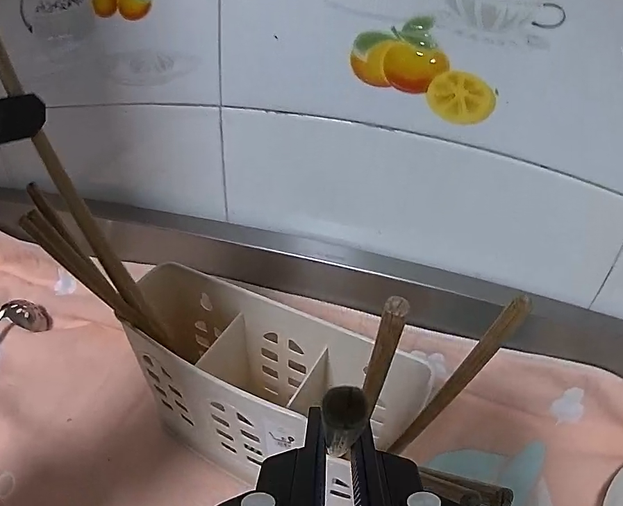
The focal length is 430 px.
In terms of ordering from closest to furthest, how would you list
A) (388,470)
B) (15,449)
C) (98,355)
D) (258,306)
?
(388,470) → (258,306) → (15,449) → (98,355)

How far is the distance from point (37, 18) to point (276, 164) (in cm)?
29.0

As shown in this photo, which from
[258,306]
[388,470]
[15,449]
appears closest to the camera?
[388,470]

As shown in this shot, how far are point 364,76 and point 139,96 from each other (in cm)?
19.2

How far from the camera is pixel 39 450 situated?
0.973 feet

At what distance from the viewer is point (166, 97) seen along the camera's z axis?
1.073 ft

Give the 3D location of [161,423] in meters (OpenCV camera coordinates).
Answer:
(-0.133, 0.145, 0.335)

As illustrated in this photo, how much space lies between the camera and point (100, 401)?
346 millimetres

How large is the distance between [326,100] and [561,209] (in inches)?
7.37

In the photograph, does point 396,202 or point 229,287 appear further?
point 396,202

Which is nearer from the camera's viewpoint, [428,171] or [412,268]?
[428,171]

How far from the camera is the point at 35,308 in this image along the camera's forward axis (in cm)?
41.4

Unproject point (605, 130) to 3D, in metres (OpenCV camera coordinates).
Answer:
(0.195, -0.091, 0.232)

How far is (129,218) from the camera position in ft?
1.28

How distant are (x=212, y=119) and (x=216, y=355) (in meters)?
0.18

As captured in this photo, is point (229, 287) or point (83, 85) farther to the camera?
point (83, 85)

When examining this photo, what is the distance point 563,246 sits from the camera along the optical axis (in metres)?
0.29

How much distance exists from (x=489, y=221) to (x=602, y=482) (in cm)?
26.4

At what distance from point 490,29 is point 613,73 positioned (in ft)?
0.28

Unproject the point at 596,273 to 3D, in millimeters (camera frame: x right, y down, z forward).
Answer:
(230, 9, 291)

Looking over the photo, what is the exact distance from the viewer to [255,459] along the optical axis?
0.855 feet

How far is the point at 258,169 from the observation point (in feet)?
1.13

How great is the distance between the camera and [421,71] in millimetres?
259
